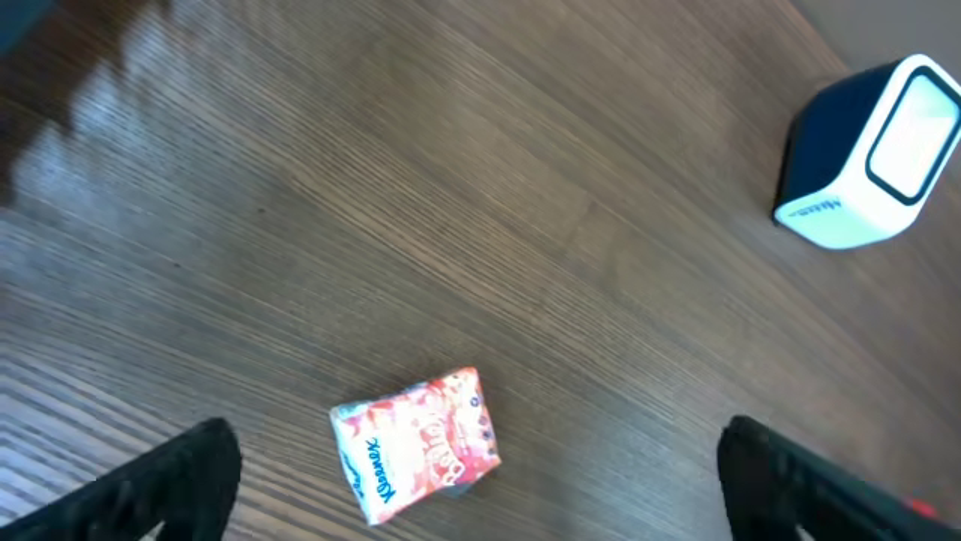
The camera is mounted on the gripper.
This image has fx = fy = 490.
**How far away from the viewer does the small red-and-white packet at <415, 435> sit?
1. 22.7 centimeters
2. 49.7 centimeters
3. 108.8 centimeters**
1

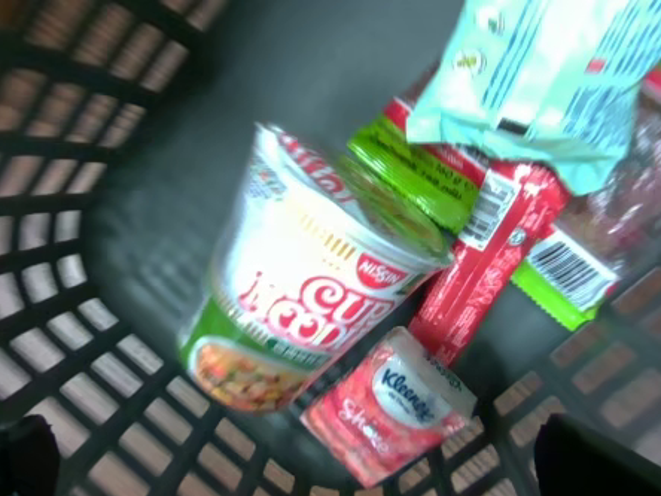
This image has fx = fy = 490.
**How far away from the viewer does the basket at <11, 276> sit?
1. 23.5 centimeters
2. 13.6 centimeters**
1

